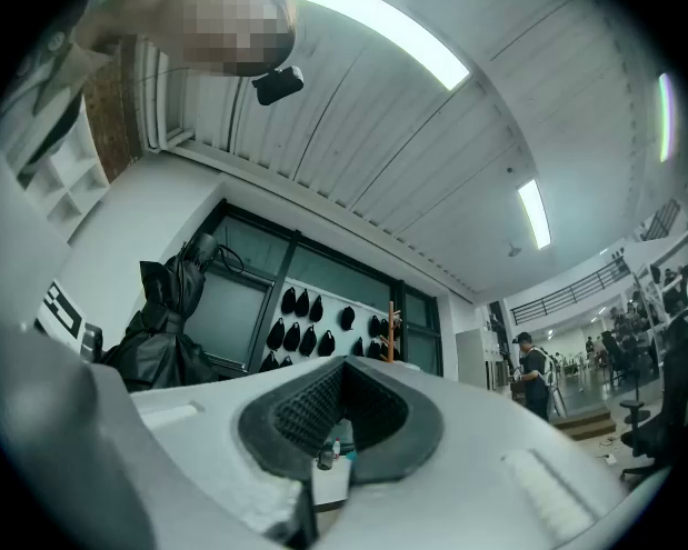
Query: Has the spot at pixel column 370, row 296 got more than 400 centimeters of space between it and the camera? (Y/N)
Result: N
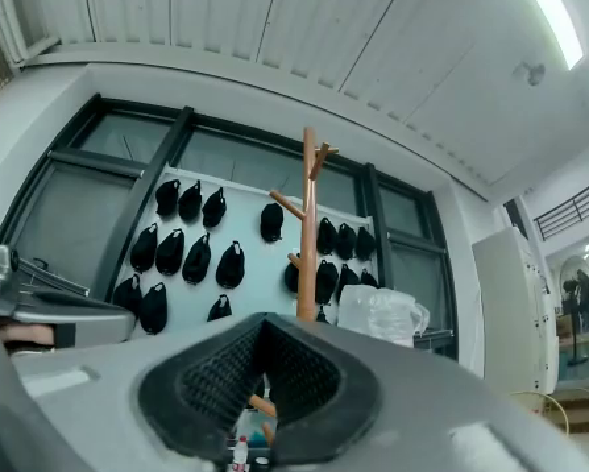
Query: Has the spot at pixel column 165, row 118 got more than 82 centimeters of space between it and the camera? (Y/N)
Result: Y
